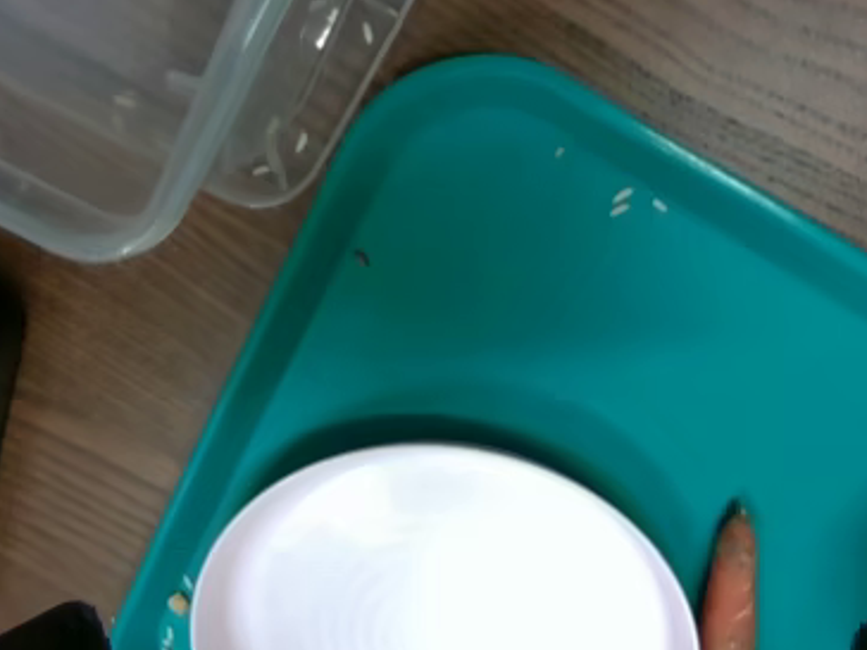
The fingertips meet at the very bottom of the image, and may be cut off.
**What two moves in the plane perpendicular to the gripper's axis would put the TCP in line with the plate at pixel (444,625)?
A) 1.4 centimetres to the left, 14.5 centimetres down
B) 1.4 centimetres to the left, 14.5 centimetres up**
A

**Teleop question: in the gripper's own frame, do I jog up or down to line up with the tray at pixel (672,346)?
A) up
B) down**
B

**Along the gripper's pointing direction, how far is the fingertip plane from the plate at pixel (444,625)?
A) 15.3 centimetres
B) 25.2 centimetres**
A

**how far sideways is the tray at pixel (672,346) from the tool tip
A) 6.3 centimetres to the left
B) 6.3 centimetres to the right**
B

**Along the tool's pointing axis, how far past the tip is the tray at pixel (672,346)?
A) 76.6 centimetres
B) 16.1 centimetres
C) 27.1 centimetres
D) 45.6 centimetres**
B

